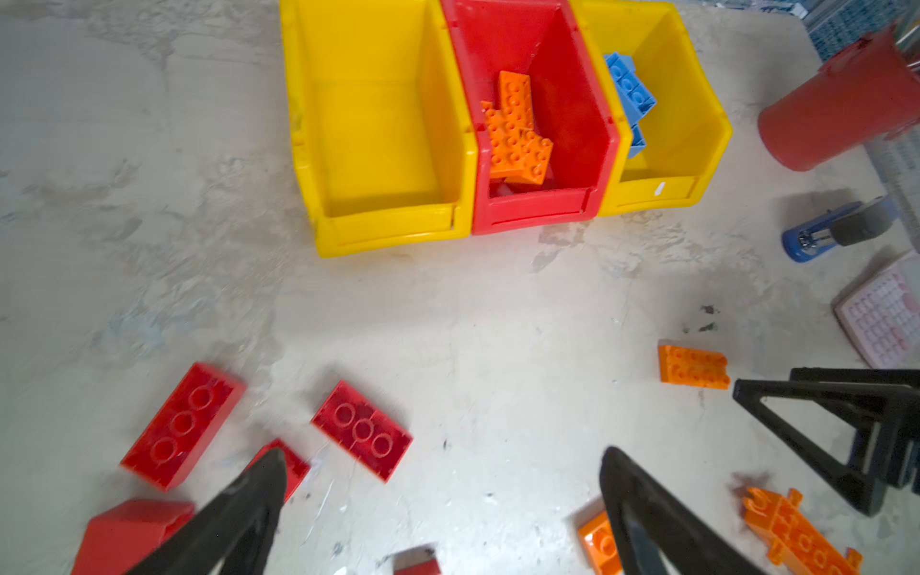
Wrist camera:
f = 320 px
Best lateral move for the gripper to line up with the red container @ (522, 37): right.
Toward the red container @ (522, 37), the orange lego @ (688, 366) must move in the image in this vertical direction: up.
With the camera unmoved, the horizontal direction the orange lego @ (688, 366) must move in to be centred is left.
To place the orange lego @ (688, 366) at the orange brick @ (503, 132), the robot would have to move it horizontally to the left in the image.
Vertical direction in the photo, the orange lego @ (688, 366) to the orange brick @ (503, 132): up.
